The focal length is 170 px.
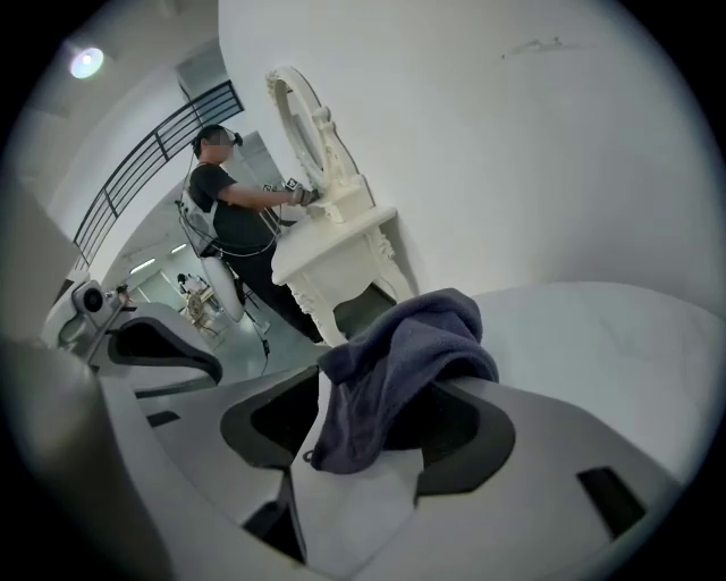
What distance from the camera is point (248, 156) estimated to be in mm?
2758

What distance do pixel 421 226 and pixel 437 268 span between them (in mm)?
144

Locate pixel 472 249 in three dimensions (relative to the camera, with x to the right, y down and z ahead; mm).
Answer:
(254, -88, 356)

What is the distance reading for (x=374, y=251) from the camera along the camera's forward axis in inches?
22.57

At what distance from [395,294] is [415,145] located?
20.53 inches

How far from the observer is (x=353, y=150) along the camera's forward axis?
489 mm

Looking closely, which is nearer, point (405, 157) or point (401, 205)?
point (405, 157)

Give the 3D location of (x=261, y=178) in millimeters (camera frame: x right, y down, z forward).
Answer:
(-2313, -2456, 3167)

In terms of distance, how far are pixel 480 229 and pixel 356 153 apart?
458 millimetres

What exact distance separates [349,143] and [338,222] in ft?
0.930

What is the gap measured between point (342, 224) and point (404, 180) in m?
0.264

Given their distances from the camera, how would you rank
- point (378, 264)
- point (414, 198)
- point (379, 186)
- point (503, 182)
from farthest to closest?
point (378, 264) > point (379, 186) > point (414, 198) > point (503, 182)

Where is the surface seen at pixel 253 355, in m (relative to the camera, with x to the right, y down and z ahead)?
(-1.228, 0.769, 1.647)

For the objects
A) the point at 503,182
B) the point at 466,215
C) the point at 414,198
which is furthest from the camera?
the point at 414,198

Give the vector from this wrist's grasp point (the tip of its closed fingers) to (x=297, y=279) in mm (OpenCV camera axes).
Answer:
(-191, -75, 390)

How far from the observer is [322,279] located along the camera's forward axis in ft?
1.751

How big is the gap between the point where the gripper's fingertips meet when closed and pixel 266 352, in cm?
187.7

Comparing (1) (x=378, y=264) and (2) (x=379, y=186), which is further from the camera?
(1) (x=378, y=264)

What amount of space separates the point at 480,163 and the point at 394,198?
29.7 cm

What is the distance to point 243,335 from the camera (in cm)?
202.2

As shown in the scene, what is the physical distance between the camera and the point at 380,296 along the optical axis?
4.313 feet

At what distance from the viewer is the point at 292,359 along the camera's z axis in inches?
53.89

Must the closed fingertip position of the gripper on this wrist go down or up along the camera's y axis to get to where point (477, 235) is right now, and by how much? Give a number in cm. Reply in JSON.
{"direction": "up", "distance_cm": 16.4}

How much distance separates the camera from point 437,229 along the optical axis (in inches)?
16.66

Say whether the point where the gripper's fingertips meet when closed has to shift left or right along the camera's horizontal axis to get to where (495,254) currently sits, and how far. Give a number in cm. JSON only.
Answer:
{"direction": "right", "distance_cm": 28.5}

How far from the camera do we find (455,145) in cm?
23.5

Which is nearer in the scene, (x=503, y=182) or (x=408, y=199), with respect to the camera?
(x=503, y=182)
